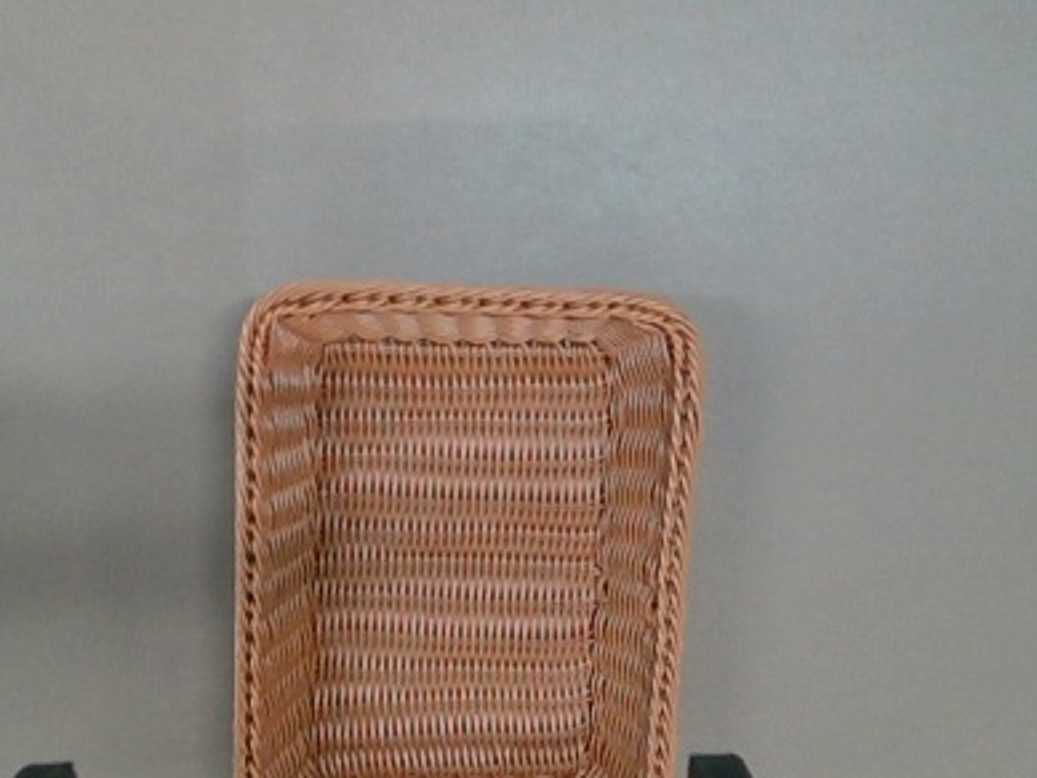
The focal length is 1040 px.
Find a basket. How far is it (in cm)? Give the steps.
Pixel: (462, 584)
Edge pixels: (238, 581), (683, 596)
Apparent size = √((683 − 238)² + (596 − 581)²) = 445 px
Actual size ≈ 24.0 cm
Distance from the camera = focal length × actual size ÷ apparent size = 1040 × 24.0 ÷ 445 = 56.1 cm
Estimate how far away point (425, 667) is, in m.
0.62
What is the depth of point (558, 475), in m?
0.60
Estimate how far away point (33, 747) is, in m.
0.62
